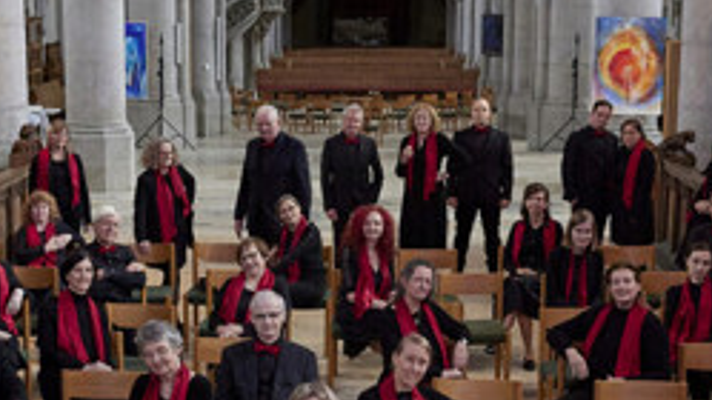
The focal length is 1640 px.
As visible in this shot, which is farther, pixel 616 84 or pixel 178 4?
pixel 178 4

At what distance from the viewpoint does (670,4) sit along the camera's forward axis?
33887 millimetres

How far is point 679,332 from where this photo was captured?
34.4 feet

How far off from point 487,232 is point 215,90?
56.1ft

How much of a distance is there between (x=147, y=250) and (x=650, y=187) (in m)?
4.51

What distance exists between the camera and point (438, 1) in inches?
2206

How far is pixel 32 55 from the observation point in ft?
96.7

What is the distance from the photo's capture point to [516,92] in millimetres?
31770

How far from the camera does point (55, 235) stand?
12.4 m

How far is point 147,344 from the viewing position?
7838 mm

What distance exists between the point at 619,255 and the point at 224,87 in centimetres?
2071

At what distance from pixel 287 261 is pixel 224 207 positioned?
29.7ft

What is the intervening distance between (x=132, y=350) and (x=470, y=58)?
107 feet

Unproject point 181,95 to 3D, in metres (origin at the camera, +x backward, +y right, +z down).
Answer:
(-27.81, -2.96, -1.78)

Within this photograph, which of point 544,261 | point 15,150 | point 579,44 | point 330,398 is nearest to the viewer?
point 330,398

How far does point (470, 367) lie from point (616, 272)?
3252 millimetres

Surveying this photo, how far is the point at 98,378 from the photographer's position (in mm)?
8963

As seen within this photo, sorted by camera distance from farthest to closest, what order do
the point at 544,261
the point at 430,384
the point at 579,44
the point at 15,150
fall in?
the point at 579,44, the point at 15,150, the point at 544,261, the point at 430,384

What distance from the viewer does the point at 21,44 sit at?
60.7ft

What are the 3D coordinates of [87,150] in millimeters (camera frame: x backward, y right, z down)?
(-22305, -3680, -691)

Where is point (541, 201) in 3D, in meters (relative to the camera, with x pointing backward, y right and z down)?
(-12.32, 1.37, 0.01)

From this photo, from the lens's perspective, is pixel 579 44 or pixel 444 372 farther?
pixel 579 44
